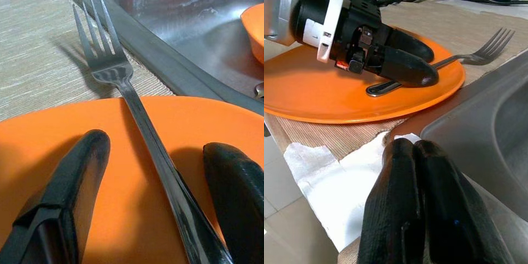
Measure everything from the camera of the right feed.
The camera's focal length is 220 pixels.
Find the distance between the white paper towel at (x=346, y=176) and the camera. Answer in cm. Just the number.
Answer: 15.7
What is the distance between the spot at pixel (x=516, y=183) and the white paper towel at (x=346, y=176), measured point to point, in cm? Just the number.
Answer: 11.5
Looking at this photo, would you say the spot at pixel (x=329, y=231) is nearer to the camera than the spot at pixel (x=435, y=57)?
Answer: yes
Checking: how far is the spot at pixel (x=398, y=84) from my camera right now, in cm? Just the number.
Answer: 22.4
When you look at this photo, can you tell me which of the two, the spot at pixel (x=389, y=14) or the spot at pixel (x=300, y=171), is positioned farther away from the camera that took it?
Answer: spot at pixel (x=389, y=14)
